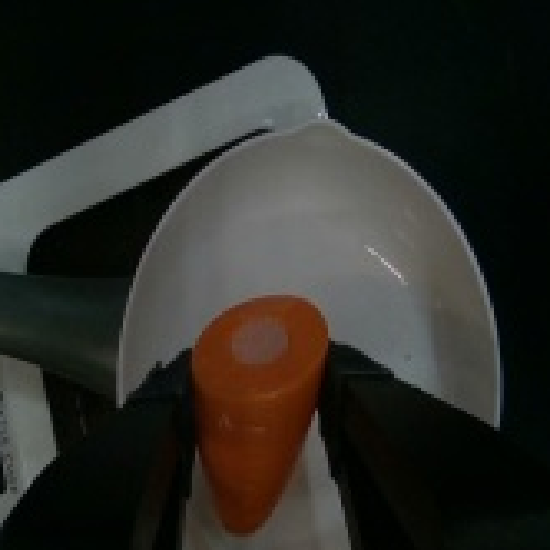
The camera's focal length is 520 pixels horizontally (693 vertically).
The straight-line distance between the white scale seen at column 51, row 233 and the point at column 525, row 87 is 21.1 centimetres.
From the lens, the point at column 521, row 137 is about 22.6 centimetres away.
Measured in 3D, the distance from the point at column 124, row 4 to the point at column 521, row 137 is 18.4 centimetres.
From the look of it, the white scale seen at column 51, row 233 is 23.0 centimetres from the camera.
